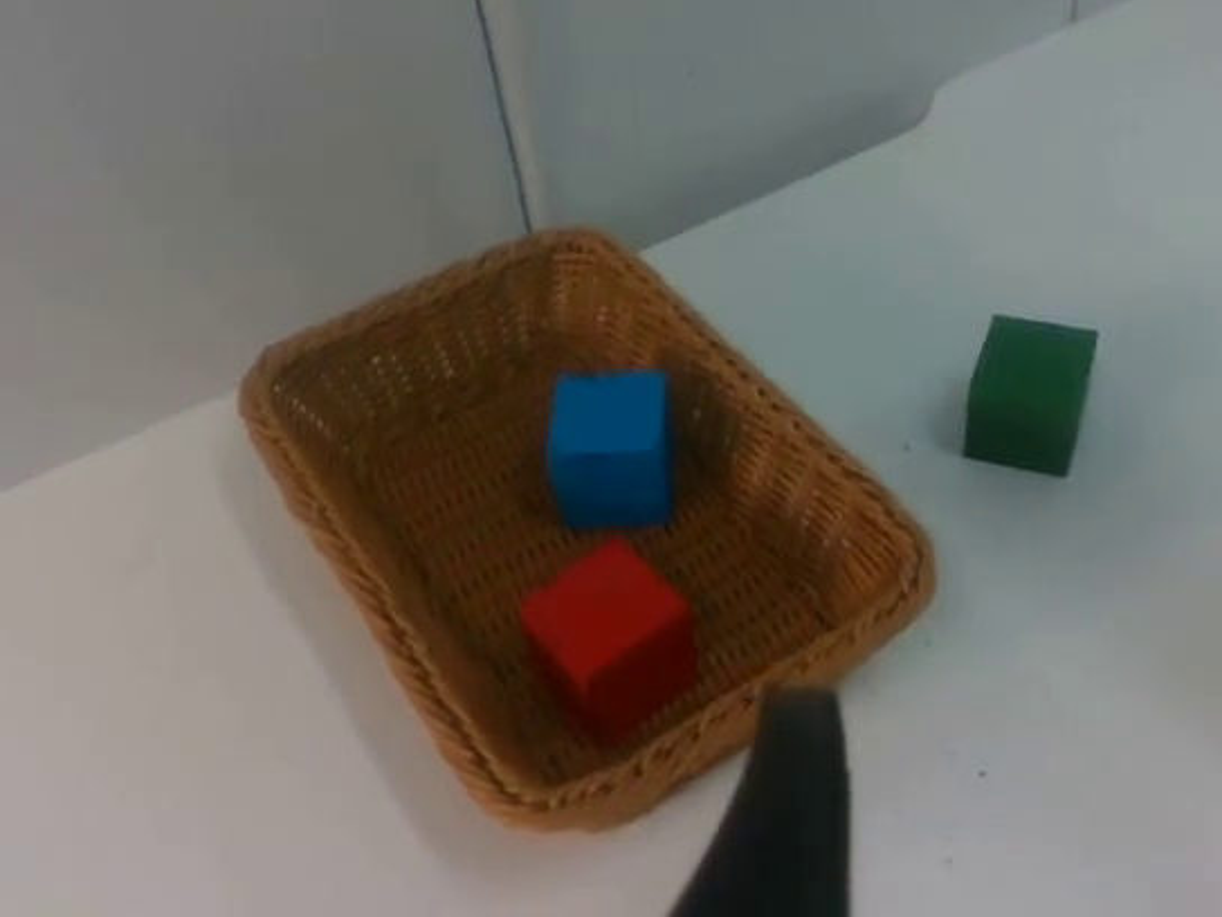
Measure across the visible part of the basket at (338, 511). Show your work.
Real span ≈ 19.7 cm
Edges: (374, 633), (767, 380)
Apparent span = √((767 - 374)² + (633 - 380)²) = 467 px
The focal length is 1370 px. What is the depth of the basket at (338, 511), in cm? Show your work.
Distance = focal length × real span / apparent span = 1370 × 19.7 / 467 = 57.8 cm
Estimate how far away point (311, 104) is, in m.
0.65
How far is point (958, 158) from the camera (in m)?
0.82
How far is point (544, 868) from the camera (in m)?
0.52
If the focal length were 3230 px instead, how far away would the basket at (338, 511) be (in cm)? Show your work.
Distance = focal length × real span / apparent span = 3230 × 19.7 / 467 = 136.3 cm
